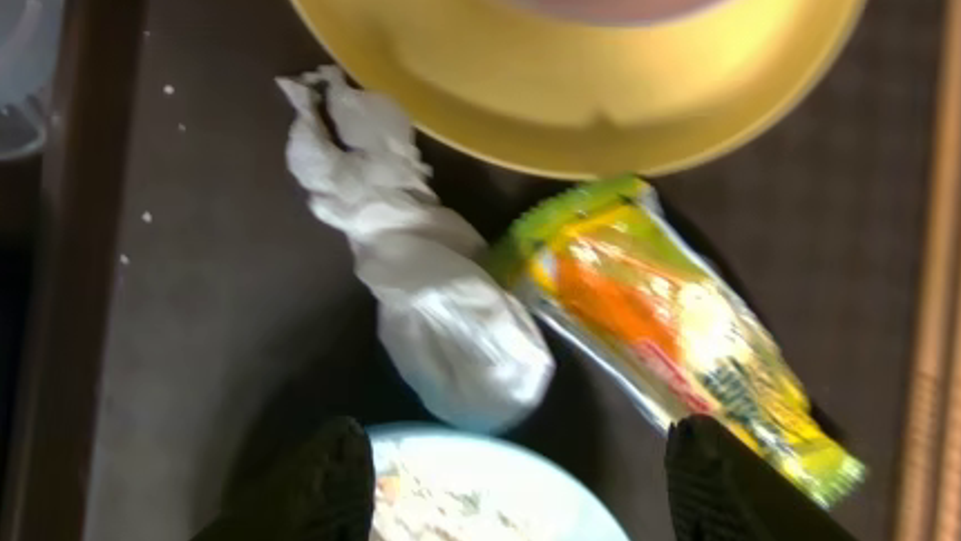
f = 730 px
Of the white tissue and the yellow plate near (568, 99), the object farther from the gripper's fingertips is the yellow plate.
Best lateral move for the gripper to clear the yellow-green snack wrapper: left.
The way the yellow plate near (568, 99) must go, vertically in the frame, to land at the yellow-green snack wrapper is down.
